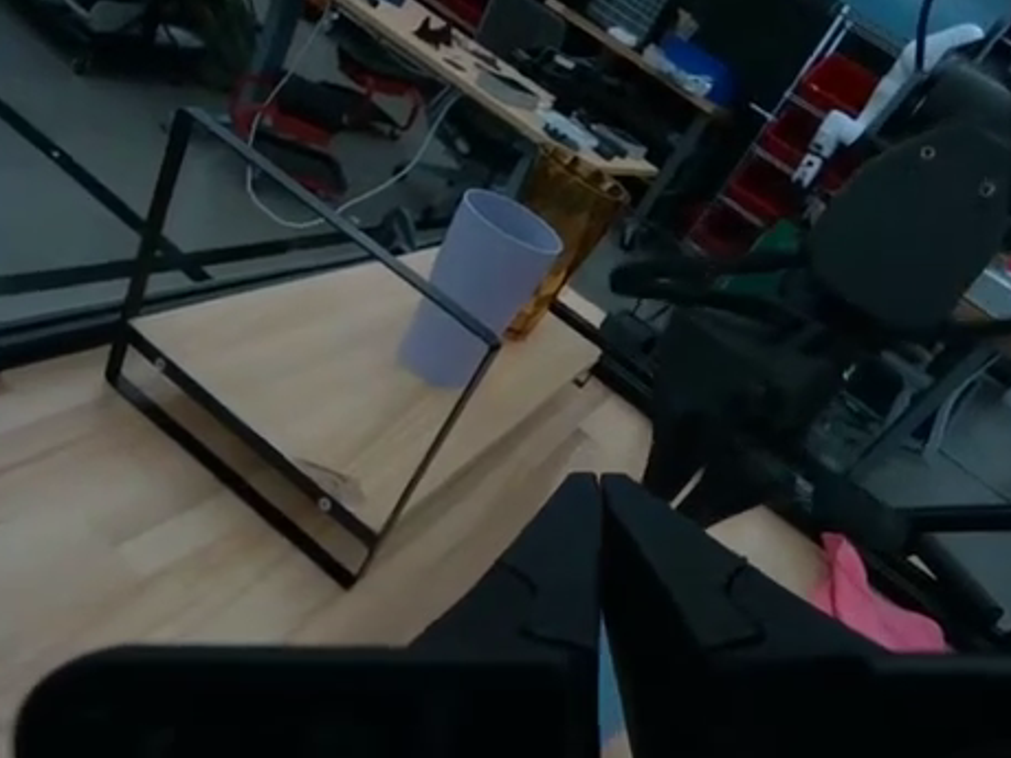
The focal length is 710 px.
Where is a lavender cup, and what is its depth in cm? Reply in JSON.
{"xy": [480, 284], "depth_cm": 47.8}
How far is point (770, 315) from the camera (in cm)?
32.4
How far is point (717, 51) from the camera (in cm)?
408.4
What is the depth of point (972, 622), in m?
0.726
